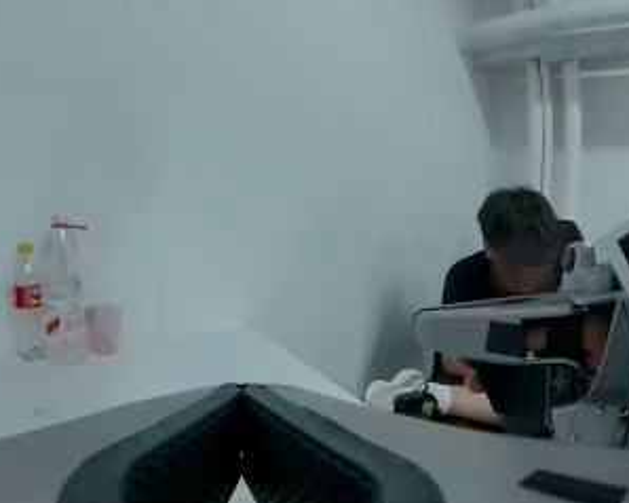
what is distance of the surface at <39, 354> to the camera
48.7 centimetres.
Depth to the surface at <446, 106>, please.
142.0 centimetres.
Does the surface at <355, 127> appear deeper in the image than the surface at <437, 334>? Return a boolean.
True
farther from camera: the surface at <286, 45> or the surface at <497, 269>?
The surface at <497, 269>.
